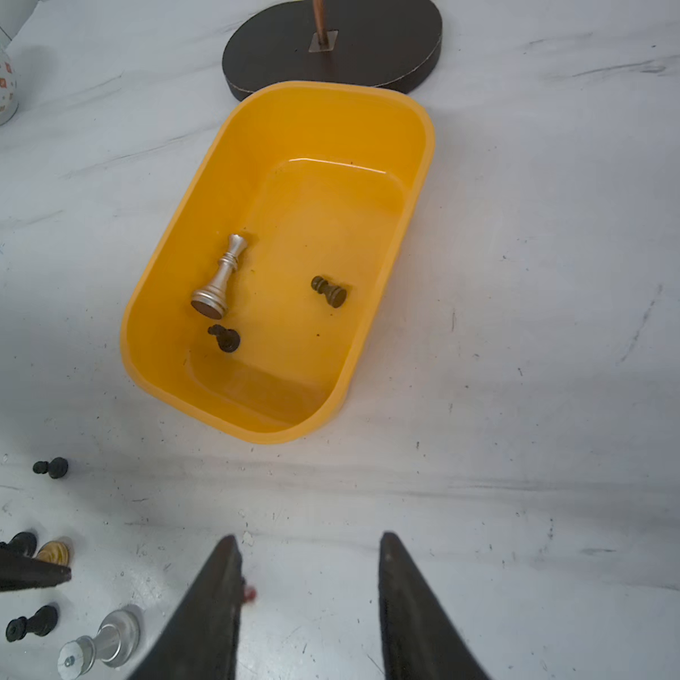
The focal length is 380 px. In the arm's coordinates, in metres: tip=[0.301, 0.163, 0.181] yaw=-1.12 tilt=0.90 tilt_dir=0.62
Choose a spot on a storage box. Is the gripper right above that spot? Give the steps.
Storage box: at (306, 118)
Spot straight below the gripper: (362, 536)
Error right in the image ≈ -0.025 m
Error up in the image ≈ 0.288 m
Image right, in the arm's axes = (cos(yaw), sin(yaw)) = (cos(-1.12), sin(-1.12)) = (0.436, -0.900)
Image up, in the arm's axes = (-sin(yaw), cos(yaw)) = (0.900, 0.436)
Move = error right × image right + error up × image up = -0.025 × (0.436, -0.900) + 0.288 × (0.900, 0.436) = (0.248, 0.148) m
Target = tip + move = (0.301, 0.163) + (0.248, 0.148) = (0.549, 0.311) m
Length of the move = √(0.248² + 0.148²) = 0.289 m
Lined up (within 0.02 m)? 0.289 ≥ 0.02, so no
